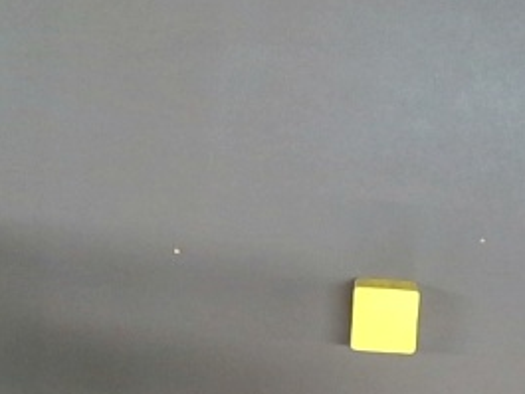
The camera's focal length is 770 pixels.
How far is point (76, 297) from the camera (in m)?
0.636
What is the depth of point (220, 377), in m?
0.643
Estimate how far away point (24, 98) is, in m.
0.612
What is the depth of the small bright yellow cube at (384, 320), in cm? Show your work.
Physical size ≈ 5.4 cm
Edges: (383, 351), (387, 279)
Size in pixels = sqrt((387 - 383)^2 + (351 - 279)^2) = 72 px
Distance from the camera = focal length * physical size / size in pixels = 770 * 5.4 / 72 = 57.8 cm
